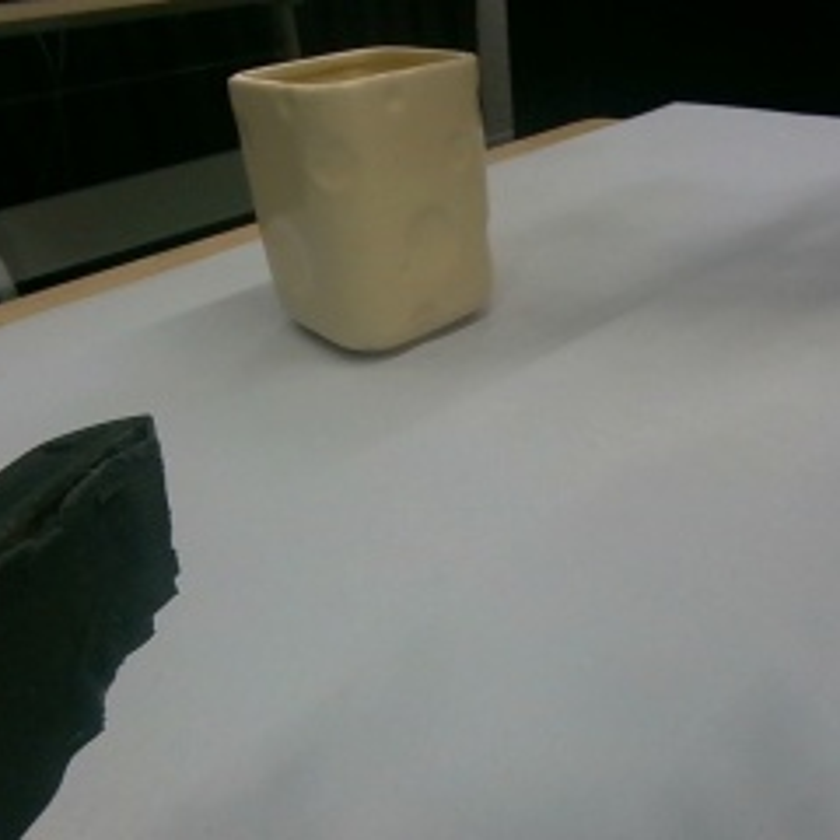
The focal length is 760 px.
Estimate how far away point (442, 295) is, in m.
0.330
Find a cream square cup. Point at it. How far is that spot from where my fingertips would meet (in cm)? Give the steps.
Where the fingertips would meet: at (534, 471), depth ≈ 11.4 cm
Cream square cup: at (365, 194), depth ≈ 29.0 cm
Forward = object depth − fingertip depth = 29.0 − 11.4 = 17.6 cm
Right of the fingertips ≈ -4.9 cm
Down from the fingertips ≈ -9.4 cm
Total distance = √(forward² + right² + down²) = √(17.6² + (-4.9)² + (-9.4)²) = 20.5 cm
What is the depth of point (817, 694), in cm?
17.2
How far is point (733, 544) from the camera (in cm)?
21.5
